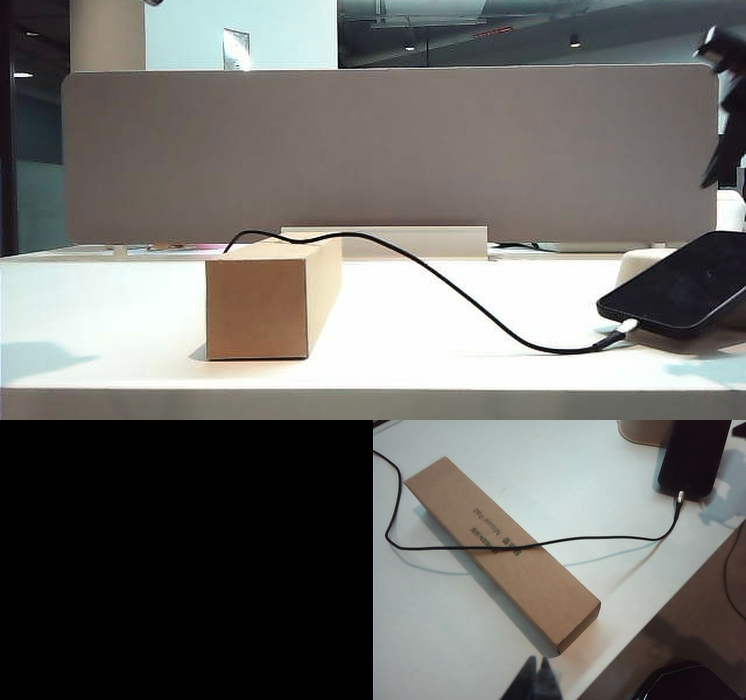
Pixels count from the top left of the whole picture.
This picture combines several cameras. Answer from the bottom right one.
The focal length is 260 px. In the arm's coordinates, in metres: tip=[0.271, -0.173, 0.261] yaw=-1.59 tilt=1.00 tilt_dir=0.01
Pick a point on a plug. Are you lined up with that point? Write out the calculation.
Plug: pixel (680, 498)
Going straight down, the gripper lands at: (565, 693)
Error right in the picture: about 0.169 m
Error up in the picture: about 0.263 m
Picture right, in the arm's axes = (cos(yaw), sin(yaw)) = (cos(-1.59), sin(-1.59)) = (-0.019, -1.000)
Picture up, in the arm's axes = (-sin(yaw), cos(yaw)) = (1.000, -0.019)
Move = error right * picture right + error up * picture up = 0.169 * (-0.019, -1.000) + 0.263 * (1.000, -0.019) = (0.260, -0.174) m
Goal = tip + move = (0.271, -0.173) + (0.260, -0.174) = (0.531, -0.347) m
Distance to move = sqrt(0.260^2 + (-0.174)^2) = 0.313 m
Lined up (within 0.02 m)? 0.313 >= 0.02, so no
